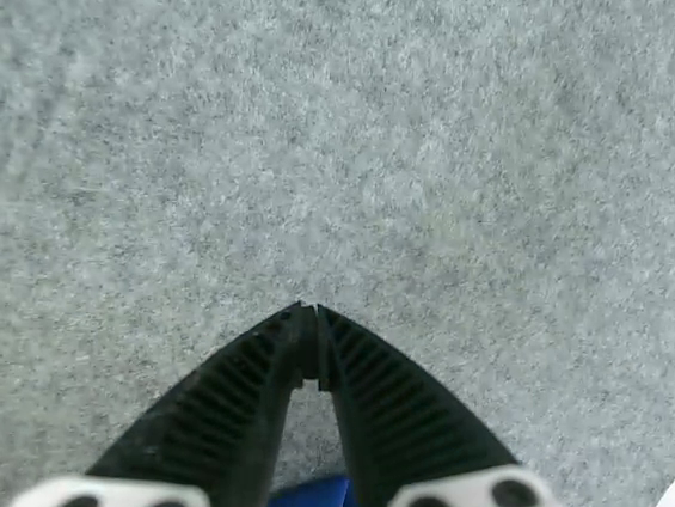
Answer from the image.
What's the camera's distance to the spot at x=624, y=250?
The distance from the camera to the spot at x=624, y=250 is 232 mm.
Which is closer to the camera if you compare the spot at x=382, y=300 and the spot at x=661, y=443?
In the depth comparison of the spot at x=382, y=300 and the spot at x=661, y=443, the closer one is the spot at x=382, y=300.
Depth estimate for the spot at x=384, y=268, please.
The estimated depth of the spot at x=384, y=268 from the camera is 207 mm.
Length of the straight line joining the spot at x=624, y=250 and the spot at x=661, y=443?
The direct distance between the spot at x=624, y=250 and the spot at x=661, y=443 works out to 120 mm.
What is the depth value of the spot at x=662, y=78?
The scene depth at the spot at x=662, y=78 is 209 mm.
Measure the spot at x=662, y=78 to the spot at x=517, y=226, straight line.
Going straight from the spot at x=662, y=78 to the spot at x=517, y=226 covers 80 mm.
The spot at x=430, y=104 from the spot at x=384, y=268, distance?
The distance separating the spot at x=430, y=104 and the spot at x=384, y=268 is roughly 63 mm.
Guess how far the spot at x=430, y=104 is from the lens.
The scene depth at the spot at x=430, y=104 is 199 mm.
